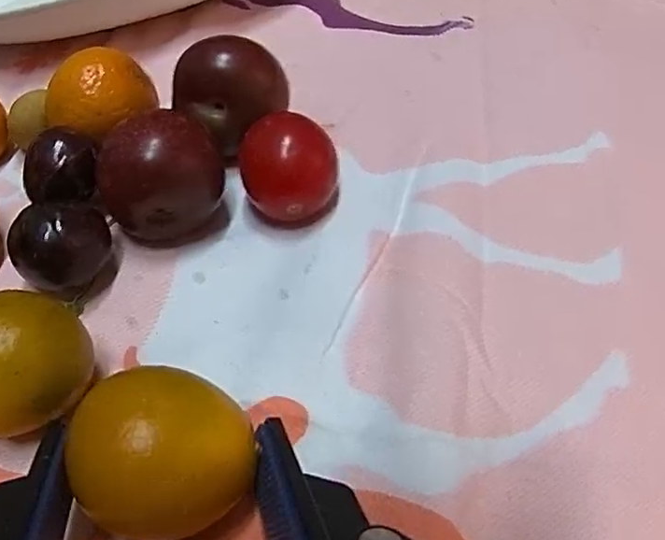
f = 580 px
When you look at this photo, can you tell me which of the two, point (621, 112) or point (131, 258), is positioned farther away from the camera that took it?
point (621, 112)
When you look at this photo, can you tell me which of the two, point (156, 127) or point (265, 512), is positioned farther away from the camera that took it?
point (156, 127)
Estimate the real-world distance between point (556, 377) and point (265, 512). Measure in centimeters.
around 7.7 centimeters
